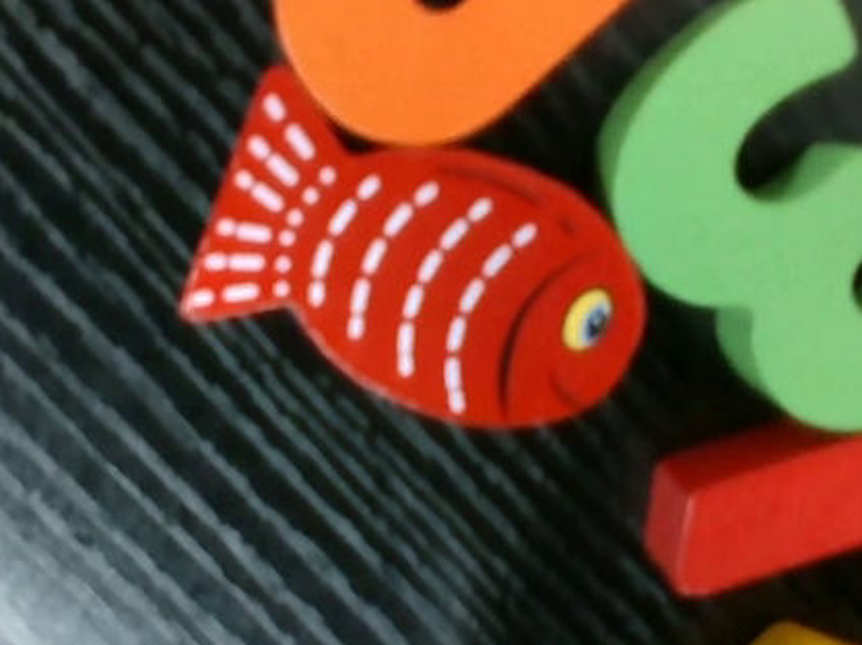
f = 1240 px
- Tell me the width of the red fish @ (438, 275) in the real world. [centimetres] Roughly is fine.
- about 2cm
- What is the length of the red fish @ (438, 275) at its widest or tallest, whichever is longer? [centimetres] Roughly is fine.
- about 4cm
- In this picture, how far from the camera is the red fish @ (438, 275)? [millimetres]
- about 106mm
